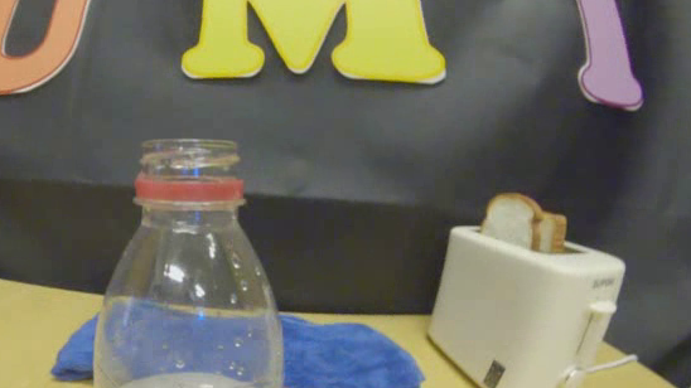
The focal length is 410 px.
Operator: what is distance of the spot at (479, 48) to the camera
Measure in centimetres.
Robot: around 52.5 centimetres
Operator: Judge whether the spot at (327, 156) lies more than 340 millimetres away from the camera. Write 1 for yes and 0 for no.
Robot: 1
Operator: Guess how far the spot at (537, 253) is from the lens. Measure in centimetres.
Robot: around 36.2 centimetres
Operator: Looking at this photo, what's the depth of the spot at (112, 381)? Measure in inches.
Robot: around 3.2 inches
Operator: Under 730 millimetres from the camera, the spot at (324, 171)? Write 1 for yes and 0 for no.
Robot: 1
